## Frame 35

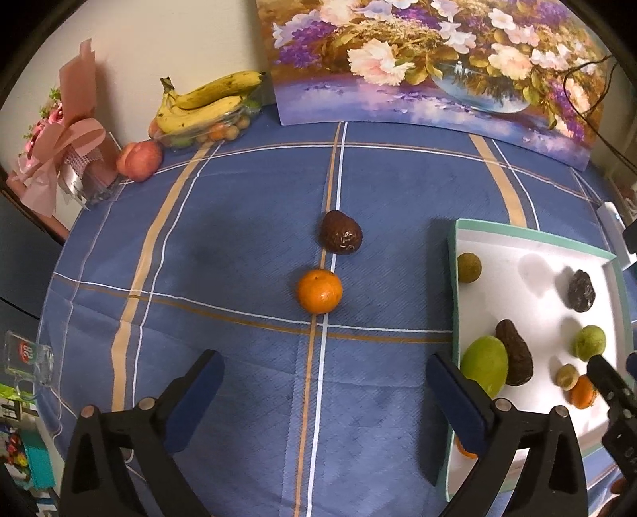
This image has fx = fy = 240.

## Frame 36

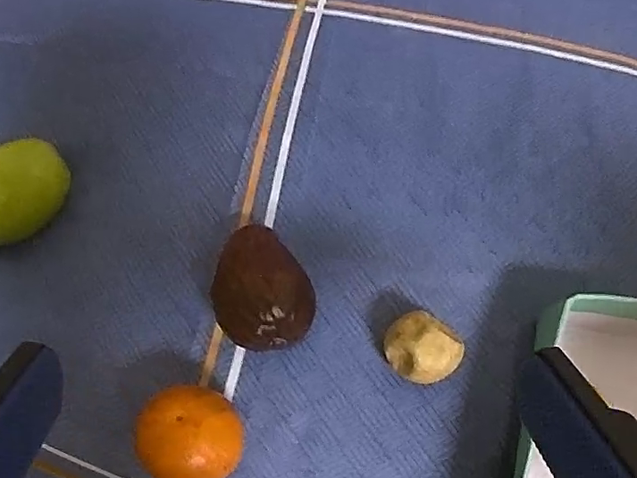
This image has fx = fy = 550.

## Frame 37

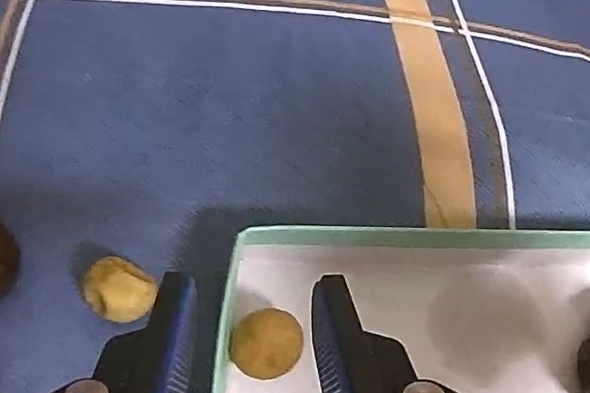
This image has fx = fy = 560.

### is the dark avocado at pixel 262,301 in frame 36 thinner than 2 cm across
Nope.

